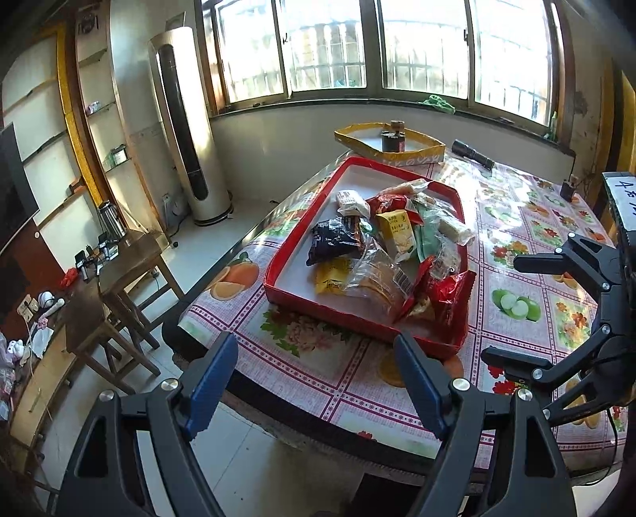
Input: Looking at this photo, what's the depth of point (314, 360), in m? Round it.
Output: It's roughly 0.22 m from the lens.
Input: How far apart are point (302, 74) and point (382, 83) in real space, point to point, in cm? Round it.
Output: roughly 63 cm
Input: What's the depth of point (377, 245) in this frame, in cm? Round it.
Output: That's 24 cm.
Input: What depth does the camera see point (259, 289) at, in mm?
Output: Looks like 258 mm.
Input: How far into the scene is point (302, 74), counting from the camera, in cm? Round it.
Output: Roughly 140 cm.
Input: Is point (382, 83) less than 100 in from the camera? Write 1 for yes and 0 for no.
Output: 1
